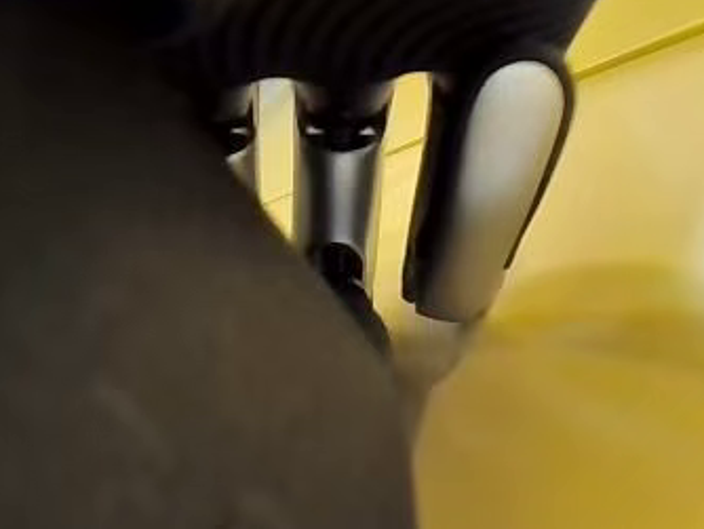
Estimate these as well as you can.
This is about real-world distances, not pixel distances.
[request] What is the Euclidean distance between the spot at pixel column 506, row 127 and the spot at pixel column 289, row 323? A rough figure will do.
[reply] Approximately 47 millimeters.
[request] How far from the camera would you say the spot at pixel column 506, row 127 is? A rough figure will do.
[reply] Approximately 95 millimeters.
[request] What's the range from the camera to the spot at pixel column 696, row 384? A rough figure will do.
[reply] Approximately 121 millimeters.
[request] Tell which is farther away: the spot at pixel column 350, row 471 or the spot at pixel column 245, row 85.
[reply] The spot at pixel column 245, row 85.
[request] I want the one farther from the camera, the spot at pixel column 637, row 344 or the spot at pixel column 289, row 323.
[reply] The spot at pixel column 637, row 344.
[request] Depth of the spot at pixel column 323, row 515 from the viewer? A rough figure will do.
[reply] Approximately 58 millimeters.
